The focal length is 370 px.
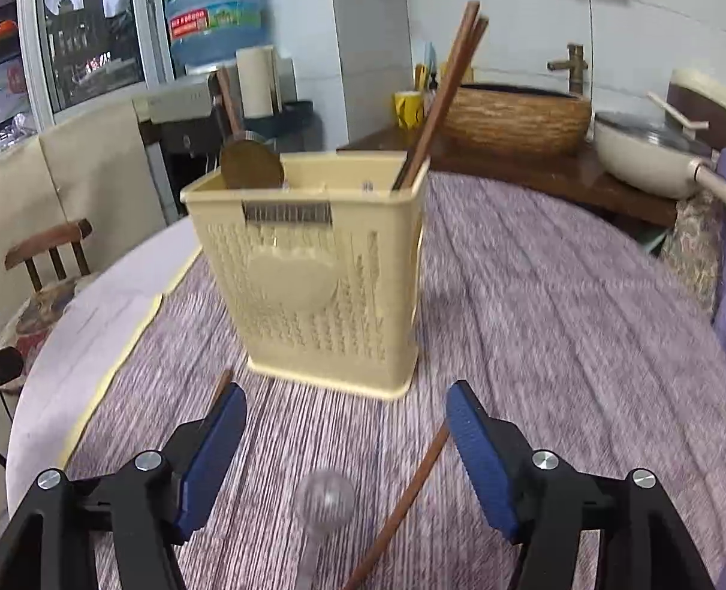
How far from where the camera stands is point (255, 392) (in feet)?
0.891

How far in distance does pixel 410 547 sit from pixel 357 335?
13.4cm

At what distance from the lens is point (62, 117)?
0.649 meters

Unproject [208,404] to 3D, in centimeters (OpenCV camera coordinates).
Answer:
(-12.0, 8.6, 26.3)

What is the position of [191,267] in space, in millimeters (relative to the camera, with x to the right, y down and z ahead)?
(-218, -35, 434)

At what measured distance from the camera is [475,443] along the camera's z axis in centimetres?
9.1

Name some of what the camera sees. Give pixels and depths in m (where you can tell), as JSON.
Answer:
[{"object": "wooden spoon", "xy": [249, 163], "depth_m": 0.225}, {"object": "table", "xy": [554, 337], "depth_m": 0.292}, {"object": "loose chopstick", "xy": [386, 529], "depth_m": 0.180}, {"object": "cream basket", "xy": [315, 277], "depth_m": 0.206}, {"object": "clear spoon", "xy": [324, 499]}]

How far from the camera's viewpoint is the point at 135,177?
884mm

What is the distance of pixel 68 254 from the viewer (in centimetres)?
69.1

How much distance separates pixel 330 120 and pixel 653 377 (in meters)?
0.917

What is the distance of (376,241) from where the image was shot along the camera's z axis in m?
0.181

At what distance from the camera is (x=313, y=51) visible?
0.799m

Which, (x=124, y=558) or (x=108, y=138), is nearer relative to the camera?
(x=124, y=558)

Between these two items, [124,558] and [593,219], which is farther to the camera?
[593,219]

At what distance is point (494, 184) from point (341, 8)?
0.607 m

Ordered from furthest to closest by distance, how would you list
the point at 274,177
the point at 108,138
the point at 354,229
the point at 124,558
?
the point at 108,138
the point at 274,177
the point at 354,229
the point at 124,558

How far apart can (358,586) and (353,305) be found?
0.163 meters

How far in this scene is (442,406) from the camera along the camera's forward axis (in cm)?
25.0
